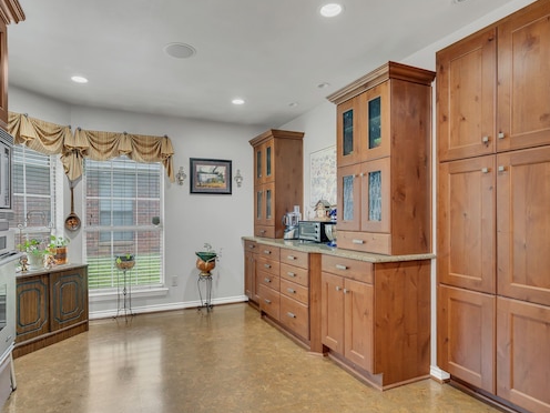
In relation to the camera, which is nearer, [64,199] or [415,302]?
[415,302]

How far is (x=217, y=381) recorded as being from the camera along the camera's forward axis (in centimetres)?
259

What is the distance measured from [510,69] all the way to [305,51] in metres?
1.45

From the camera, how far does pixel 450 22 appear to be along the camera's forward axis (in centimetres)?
251

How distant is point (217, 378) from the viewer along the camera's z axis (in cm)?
265

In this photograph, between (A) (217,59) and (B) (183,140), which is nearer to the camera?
(A) (217,59)

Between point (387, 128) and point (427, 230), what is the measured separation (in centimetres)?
87

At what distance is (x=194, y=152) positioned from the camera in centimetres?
476

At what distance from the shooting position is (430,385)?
8.57 ft

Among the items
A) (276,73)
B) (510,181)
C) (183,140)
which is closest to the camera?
(510,181)

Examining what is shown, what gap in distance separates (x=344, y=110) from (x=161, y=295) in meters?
3.31

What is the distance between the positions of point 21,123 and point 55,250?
1.36 metres

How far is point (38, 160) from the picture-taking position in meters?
3.72

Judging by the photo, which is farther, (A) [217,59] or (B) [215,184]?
(B) [215,184]

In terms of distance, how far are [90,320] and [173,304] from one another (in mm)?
1036

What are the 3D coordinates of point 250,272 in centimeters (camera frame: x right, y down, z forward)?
(-36, 94, 477)

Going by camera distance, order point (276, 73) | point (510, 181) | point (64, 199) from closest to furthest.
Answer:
point (510, 181)
point (276, 73)
point (64, 199)

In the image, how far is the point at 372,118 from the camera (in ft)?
9.28

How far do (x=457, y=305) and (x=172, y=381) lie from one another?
7.36ft

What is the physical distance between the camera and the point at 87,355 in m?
3.02

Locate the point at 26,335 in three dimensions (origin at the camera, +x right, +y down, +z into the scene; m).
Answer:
(-2.34, 1.21, 3.01)

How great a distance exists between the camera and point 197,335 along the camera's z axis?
357 cm

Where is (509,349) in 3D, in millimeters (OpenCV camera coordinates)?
(1486, 908, 2204)
